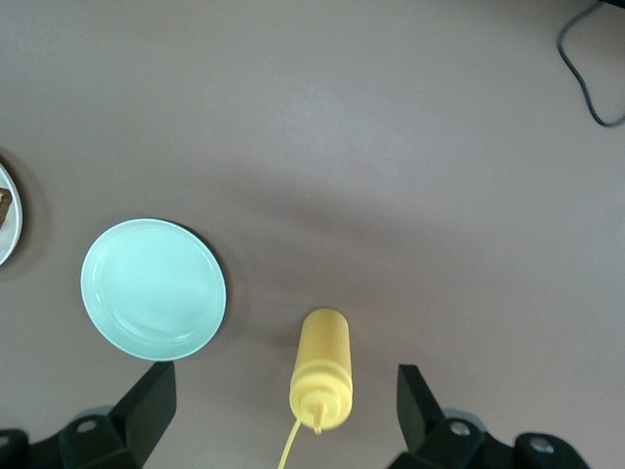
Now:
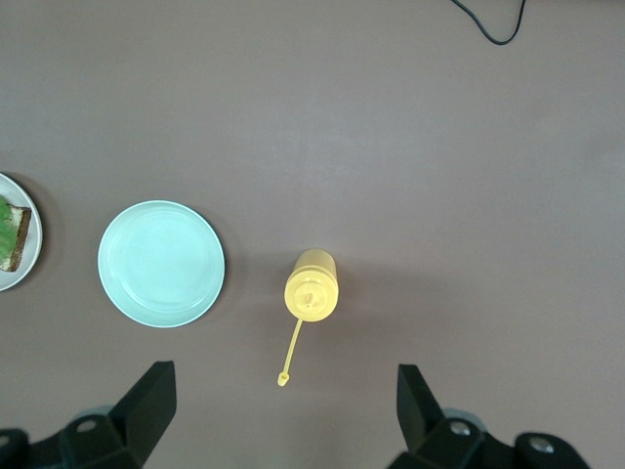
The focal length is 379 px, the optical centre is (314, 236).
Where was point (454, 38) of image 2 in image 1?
[553, 107]
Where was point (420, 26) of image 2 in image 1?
[516, 83]
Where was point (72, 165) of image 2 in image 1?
[69, 153]
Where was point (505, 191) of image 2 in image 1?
[558, 294]
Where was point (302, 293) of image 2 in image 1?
[310, 401]
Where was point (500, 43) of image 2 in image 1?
[605, 125]
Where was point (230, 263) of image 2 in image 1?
[232, 303]
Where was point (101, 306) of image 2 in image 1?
[78, 315]
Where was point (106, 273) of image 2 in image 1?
[89, 286]
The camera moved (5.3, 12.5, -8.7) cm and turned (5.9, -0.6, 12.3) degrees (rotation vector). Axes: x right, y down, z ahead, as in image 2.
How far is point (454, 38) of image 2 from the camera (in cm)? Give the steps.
Same point in image 1: (553, 107)
Lens distortion: small
Without the rotation = (553, 107) rotated by (-5.9, 0.6, -12.3) degrees = (522, 102)
Disparity in x = 522 - 454 = 68 px
Pixels from centre = 522 - 314 = 208 px
Depth = (focal length · move right - pixels from centre · move ahead) / disparity = (379 · 5.3 - 208 · (-8.7)) / 68 = (2008.7 - (-1809.6)) / 68 = 3818.3 / 68 = 56.2 cm
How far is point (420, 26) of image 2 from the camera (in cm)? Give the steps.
Same point in image 1: (516, 83)
Lens distortion: small
Without the rotation = (516, 83) rotated by (-5.9, 0.6, -12.3) degrees = (481, 88)
Disparity in y = 88 - 26 = 62 px
Pixels from centre = 88 - 236 = -148 px
Depth = (focal length · move down - pixels from centre · move ahead) / disparity = (379 · 12.5 - (-148) · (-8.7)) / 62 = (4737.5 - 1287.6) / 62 = 3449.9 / 62 = 55.6 cm
